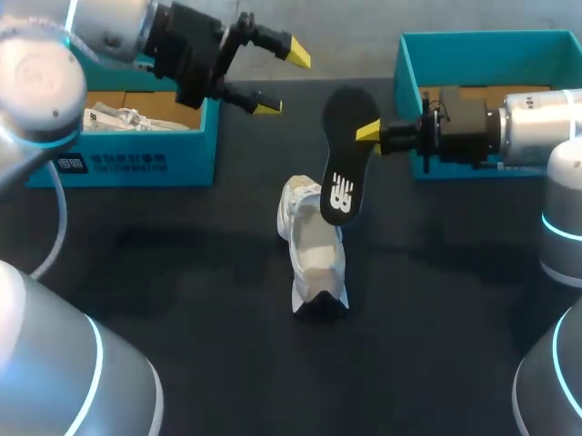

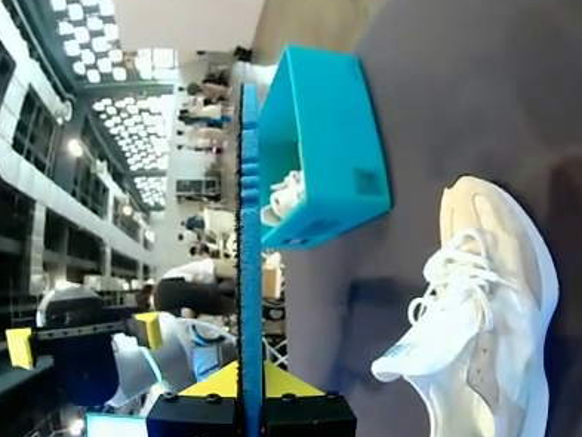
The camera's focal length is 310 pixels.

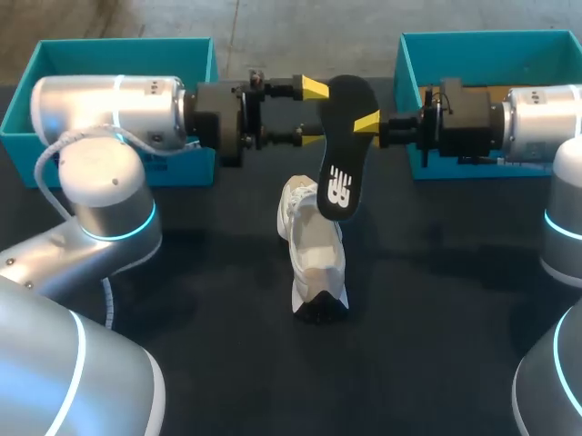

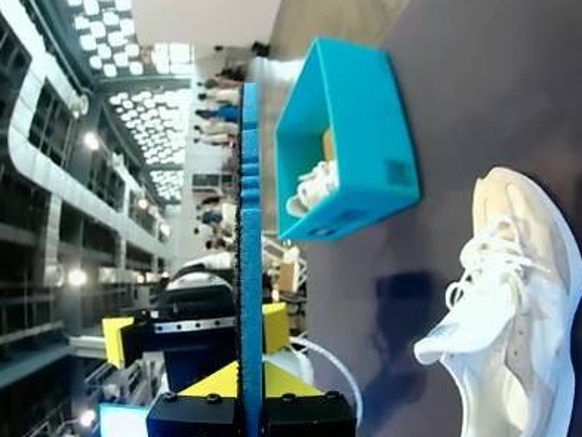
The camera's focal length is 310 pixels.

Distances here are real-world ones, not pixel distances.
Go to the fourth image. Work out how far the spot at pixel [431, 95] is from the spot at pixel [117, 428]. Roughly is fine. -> 2.2 m
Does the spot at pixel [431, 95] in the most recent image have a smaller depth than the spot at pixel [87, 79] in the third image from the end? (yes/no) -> Yes
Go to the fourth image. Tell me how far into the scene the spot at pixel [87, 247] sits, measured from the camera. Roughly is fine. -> 6.4 m
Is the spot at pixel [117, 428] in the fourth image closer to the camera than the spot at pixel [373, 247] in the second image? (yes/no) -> No
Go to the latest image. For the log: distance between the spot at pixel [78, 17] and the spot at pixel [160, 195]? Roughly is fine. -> 4.8 m
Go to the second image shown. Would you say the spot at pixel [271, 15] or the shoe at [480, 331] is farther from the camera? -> The spot at pixel [271, 15]
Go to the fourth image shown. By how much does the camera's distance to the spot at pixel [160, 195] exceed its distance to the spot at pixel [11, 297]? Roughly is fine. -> 3.3 m
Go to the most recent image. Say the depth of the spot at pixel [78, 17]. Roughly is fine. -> 4.2 m
